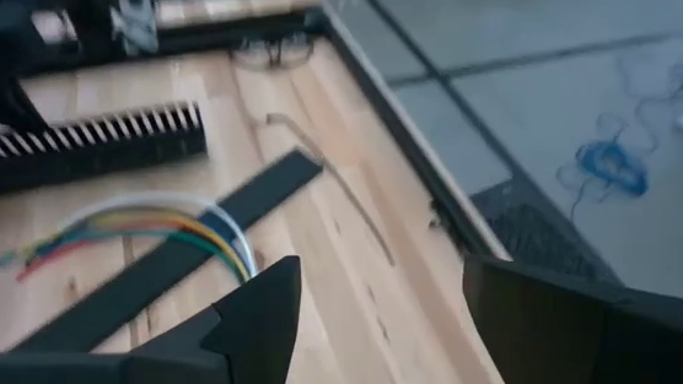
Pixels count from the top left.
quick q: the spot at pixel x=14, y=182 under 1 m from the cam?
Yes.

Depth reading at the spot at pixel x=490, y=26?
Roughly 2.511 m.

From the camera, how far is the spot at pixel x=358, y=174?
Roughly 0.520 m.

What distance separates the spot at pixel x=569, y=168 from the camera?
Roughly 1.743 m.

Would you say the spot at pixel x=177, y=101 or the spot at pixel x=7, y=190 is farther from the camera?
The spot at pixel x=177, y=101.

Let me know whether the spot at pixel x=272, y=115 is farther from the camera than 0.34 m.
Yes.

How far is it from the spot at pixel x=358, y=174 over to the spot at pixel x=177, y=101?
Roughly 0.296 m.

